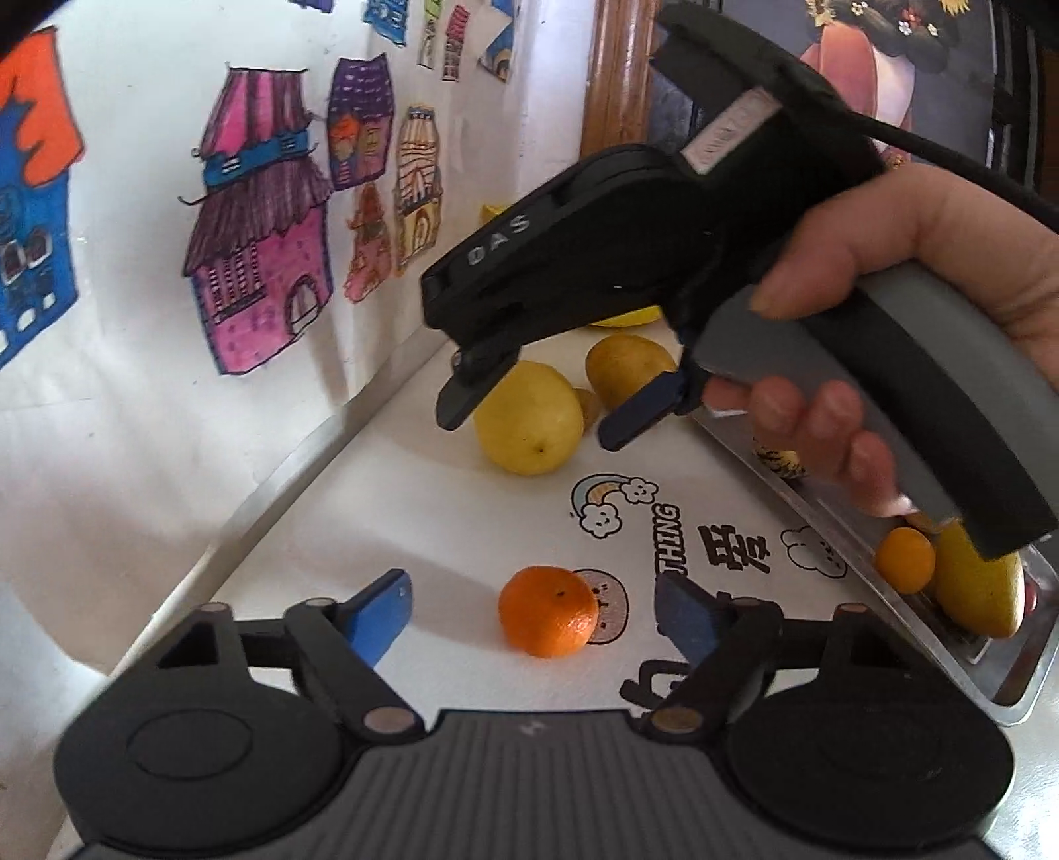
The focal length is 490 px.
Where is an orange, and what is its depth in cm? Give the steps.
Position in the image: (548, 610)
Opposite edges: (498, 611), (598, 611)
Apparent size = 598 - 498 = 100 px
Physical size ≈ 3.3 cm
Distance from the camera = focal length * physical size / apparent size = 490 * 3.3 / 100 = 16.2 cm
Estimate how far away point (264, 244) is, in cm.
14.1
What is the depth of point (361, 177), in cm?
18.3
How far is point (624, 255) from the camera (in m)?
0.12
